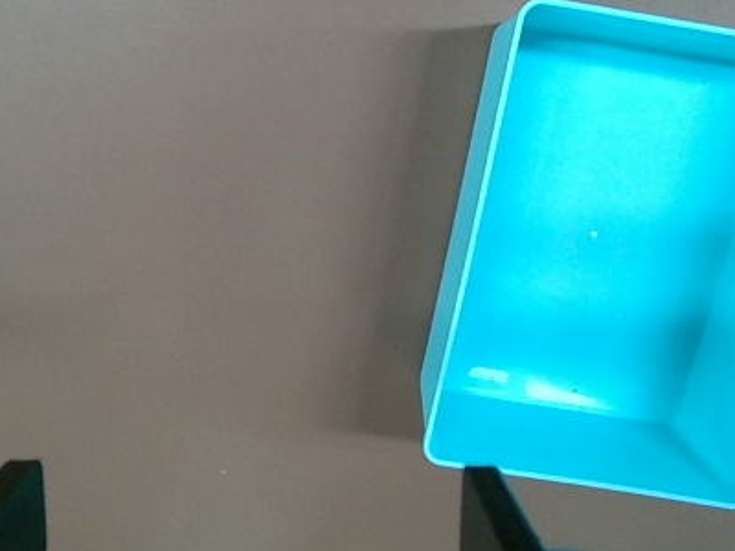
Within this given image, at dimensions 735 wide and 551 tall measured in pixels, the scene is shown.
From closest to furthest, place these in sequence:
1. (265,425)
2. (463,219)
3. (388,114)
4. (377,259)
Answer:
(463,219), (388,114), (377,259), (265,425)

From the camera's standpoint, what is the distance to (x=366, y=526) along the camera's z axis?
64.6 centimetres

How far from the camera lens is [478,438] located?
0.552 meters

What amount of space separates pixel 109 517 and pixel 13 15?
431 mm

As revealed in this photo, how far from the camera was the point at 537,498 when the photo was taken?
64.5cm

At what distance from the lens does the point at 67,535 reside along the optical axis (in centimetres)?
63.4

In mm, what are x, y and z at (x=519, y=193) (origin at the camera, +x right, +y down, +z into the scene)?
(116, -64, 559)

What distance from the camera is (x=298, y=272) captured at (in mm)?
569

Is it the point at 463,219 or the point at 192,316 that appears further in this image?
the point at 192,316

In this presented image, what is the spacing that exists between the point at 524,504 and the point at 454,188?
289 millimetres

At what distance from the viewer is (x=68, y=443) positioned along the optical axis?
606mm

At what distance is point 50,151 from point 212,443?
0.278 meters

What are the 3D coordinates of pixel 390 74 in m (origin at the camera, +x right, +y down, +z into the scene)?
(0.017, -0.151, 0.526)

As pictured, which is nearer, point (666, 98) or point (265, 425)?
point (666, 98)

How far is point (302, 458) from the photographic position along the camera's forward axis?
62.2 centimetres

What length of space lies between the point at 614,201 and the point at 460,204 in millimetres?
125

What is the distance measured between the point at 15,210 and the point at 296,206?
0.734ft

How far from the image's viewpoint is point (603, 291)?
1.923ft

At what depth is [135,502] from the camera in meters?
0.627

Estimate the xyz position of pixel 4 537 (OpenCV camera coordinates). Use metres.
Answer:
(-0.067, 0.048, 0.128)

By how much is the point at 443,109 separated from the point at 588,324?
0.695ft

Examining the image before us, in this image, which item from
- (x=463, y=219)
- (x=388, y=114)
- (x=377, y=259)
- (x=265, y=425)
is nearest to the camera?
(x=463, y=219)

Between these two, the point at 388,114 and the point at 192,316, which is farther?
the point at 192,316
